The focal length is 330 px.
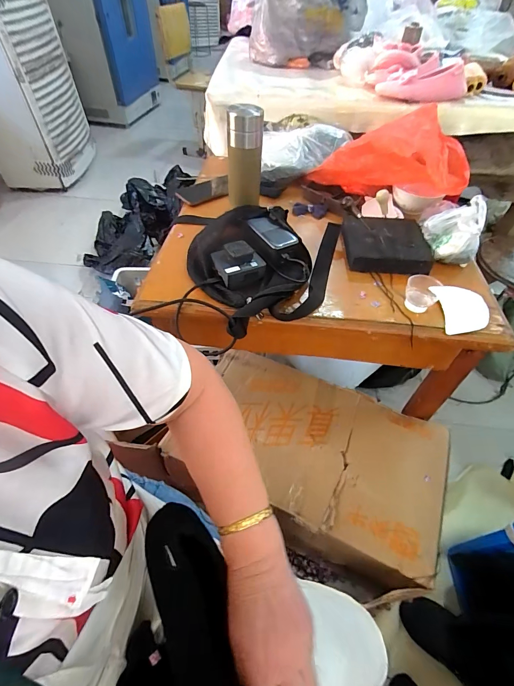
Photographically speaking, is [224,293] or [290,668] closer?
[290,668]

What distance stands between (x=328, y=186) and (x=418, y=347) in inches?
17.80

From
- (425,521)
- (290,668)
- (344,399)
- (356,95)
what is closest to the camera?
(290,668)

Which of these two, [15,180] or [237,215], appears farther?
[15,180]

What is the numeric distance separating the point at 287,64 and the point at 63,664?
4.390 feet

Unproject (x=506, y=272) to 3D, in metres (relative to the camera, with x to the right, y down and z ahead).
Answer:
(0.657, -0.185, 0.866)

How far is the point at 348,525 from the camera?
604 millimetres

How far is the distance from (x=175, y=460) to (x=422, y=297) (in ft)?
1.843

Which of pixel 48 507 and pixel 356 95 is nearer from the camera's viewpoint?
pixel 48 507

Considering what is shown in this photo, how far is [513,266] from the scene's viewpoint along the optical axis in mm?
881

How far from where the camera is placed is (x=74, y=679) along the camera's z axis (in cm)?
26.9

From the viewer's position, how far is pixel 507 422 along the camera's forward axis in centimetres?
105.7

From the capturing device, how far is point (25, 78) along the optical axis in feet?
5.059

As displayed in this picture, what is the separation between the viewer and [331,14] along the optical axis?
938 millimetres

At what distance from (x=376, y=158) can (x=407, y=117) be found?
9.7cm

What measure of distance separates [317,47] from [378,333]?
991mm

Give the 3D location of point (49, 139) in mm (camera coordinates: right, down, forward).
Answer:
(-1072, -1050, 1696)

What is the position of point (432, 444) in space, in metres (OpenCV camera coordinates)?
(0.371, 0.214, 0.696)

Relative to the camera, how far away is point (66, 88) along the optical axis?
188.1 cm

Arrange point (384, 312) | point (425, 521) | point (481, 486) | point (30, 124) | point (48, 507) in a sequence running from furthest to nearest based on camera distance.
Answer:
1. point (30, 124)
2. point (481, 486)
3. point (425, 521)
4. point (384, 312)
5. point (48, 507)

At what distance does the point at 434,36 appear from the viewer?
1.172 metres

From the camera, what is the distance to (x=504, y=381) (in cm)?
111.6

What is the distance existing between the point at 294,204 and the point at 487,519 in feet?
3.109
